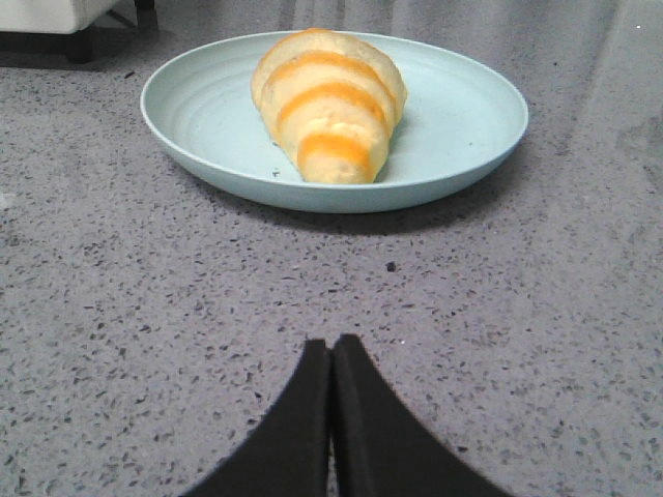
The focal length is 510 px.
(1) Using depth, how far is the spot at (229,145) from the spot at (0,252)? Reply in plain English.
Solution: It comes to 117 mm.
(2) Does the spot at (229,145) sit beyond the 130 mm mark from the camera? (Y/N)
Solution: Y
(3) At what distance from the camera does the spot at (0,252) appear? Reply in plain English.
Solution: 201 mm or so.
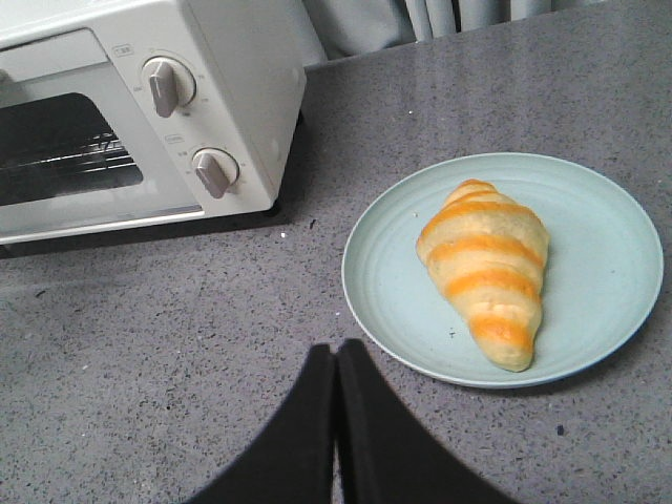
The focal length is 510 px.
(4) Using depth, how far is the spot at (165,140) from the spot at (565,41)? Reply in plain English.
Solution: It comes to 423 mm.
(5) Does the spot at (617,18) sit beyond the 700 mm mark from the camera? (Y/N)
Solution: N
(6) At what distance from the camera does the spot at (30,70) appear? Reply in plain English.
Solution: 361 mm or so.
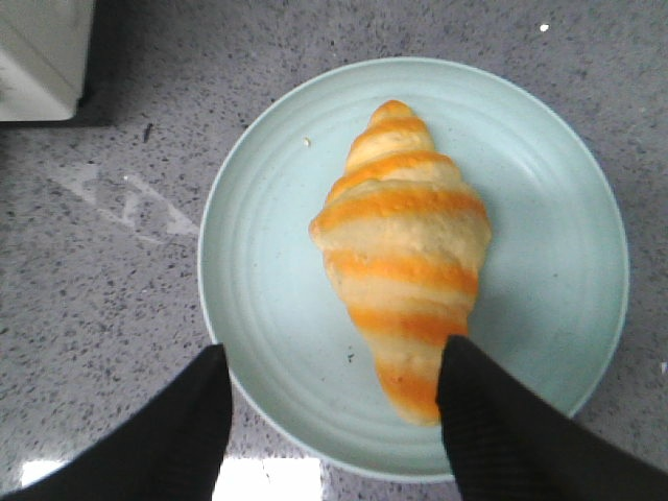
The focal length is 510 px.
(7) Using depth, how far is the spot at (419,44) from the spot at (238,161)? Reply in plain English.
Solution: It comes to 130 mm.
(8) Does the spot at (448,391) sit beyond the 56 mm mark from the camera? (Y/N)
Solution: Y
(9) At what distance from the camera does the spot at (419,44) appear? Reply in plain English.
Solution: 301 mm or so.
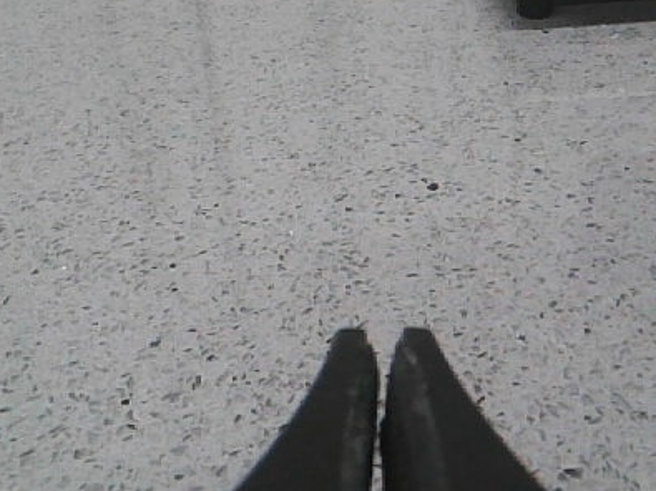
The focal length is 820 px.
(10) Using depth, how far is the spot at (141,374) from the spot at (447,42)? Reply in plain English.
Solution: It comes to 224 mm.
(11) Does the spot at (472,379) sit beyond the 300 mm mark from the camera? (Y/N)
Solution: N
(12) At what distance from the camera does the spot at (593,221) appear? Reply in plain English.
Solution: 247 mm or so.
